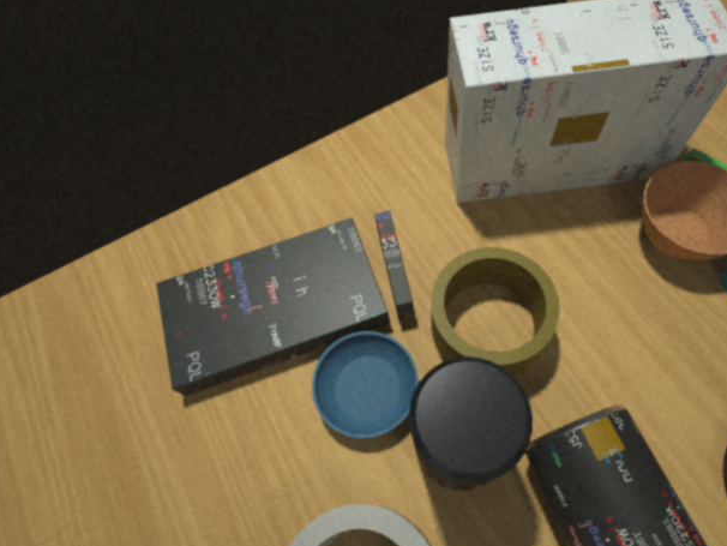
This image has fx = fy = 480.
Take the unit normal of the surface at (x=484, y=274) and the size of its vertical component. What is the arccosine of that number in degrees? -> 90 degrees
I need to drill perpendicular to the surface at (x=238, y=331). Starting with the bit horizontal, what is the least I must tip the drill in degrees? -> 90 degrees
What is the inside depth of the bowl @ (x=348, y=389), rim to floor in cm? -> 2 cm
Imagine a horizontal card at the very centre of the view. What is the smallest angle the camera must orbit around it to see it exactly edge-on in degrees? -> 62 degrees
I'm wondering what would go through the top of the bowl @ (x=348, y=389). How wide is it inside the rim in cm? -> 8 cm
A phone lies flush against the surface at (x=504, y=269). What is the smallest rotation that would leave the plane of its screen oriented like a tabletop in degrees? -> 90 degrees
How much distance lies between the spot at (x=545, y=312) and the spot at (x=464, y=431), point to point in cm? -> 14 cm
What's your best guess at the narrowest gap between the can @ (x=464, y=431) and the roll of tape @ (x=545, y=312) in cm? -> 2 cm
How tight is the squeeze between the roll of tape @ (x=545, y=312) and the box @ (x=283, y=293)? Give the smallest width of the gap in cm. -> 3 cm
